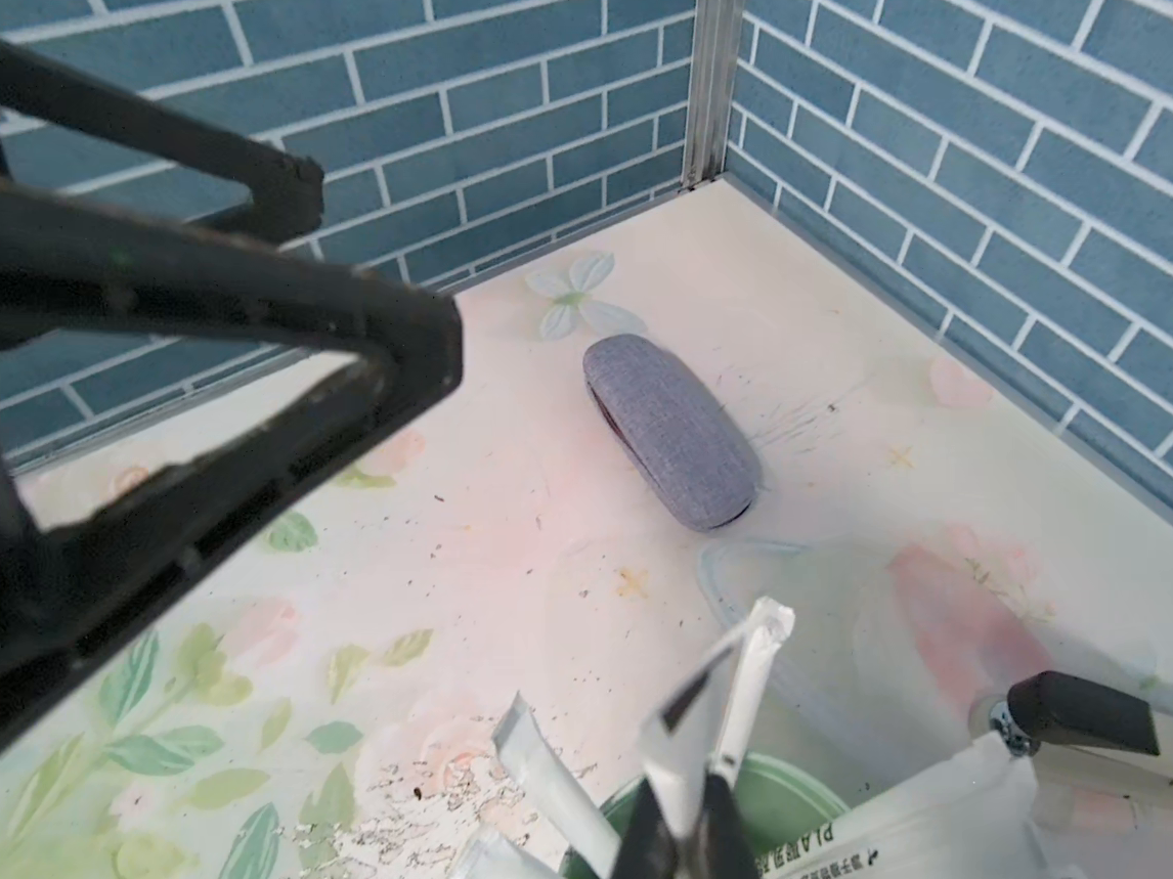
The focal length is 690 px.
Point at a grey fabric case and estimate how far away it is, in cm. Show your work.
Location: (687, 447)
Opposite edges: (610, 337), (736, 517)
Span in pixels = sqrt((736 - 610)^2 + (517 - 337)^2) = 220 px
Actual span ≈ 15.3 cm
Depth = focal length * actual span / span in pixels = 690 * 15.3 / 220 = 48.0 cm
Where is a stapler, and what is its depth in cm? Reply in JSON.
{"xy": [1096, 741], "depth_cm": 34.7}
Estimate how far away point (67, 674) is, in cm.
8.2
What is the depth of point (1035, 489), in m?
0.50
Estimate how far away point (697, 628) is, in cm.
41.8
